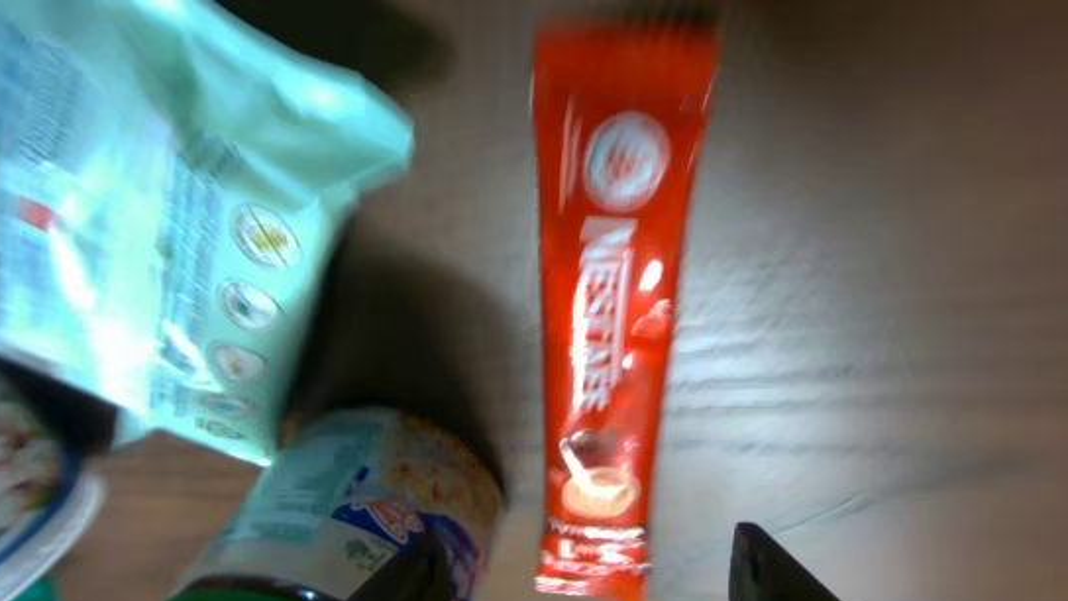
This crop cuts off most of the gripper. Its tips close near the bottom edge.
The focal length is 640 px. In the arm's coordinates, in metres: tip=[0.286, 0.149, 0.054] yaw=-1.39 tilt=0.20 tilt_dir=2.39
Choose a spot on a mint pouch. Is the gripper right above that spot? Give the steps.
Mint pouch: at (154, 217)
Going straight down, the gripper lands at: (621, 373)
Gap right in the picture ≈ -0.088 m
Gap up in the picture ≈ 0.037 m
Picture right, in the arm's axes = (cos(yaw), sin(yaw)) = (cos(-1.39), sin(-1.39)) = (0.180, -0.984)
Picture up, in the arm's axes = (-sin(yaw), cos(yaw)) = (0.984, 0.180)
Move = gap right * picture right + gap up * picture up = -0.088 * (0.180, -0.984) + 0.037 * (0.984, 0.180) = (0.021, 0.093) m
Goal = tip + move = (0.286, 0.149) + (0.021, 0.093) = (0.307, 0.242) m
Distance to move = sqrt(0.021^2 + 0.093^2) = 0.095 m
Lined up (within 0.02 m)? 0.095 >= 0.02, so no
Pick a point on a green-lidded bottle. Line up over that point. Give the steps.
Green-lidded bottle: at (330, 550)
Going straight down, the gripper lands at: (621, 373)
Gap right in the picture ≈ -0.054 m
Gap up in the picture ≈ -0.025 m
Picture right, in the arm's axes = (cos(yaw), sin(yaw)) = (cos(-1.39), sin(-1.39)) = (0.180, -0.984)
Picture up, in the arm's axes = (-sin(yaw), cos(yaw)) = (0.984, 0.180)
Move = gap right * picture right + gap up * picture up = -0.054 * (0.180, -0.984) + (-0.025) * (0.984, 0.180) = (-0.034, 0.049) m
Goal = tip + move = (0.286, 0.149) + (-0.034, 0.049) = (0.252, 0.198) m
Distance to move = sqrt((-0.034)^2 + 0.049^2) = 0.060 m
Lined up before moving (within 0.02 m)? 0.060 >= 0.02, so no
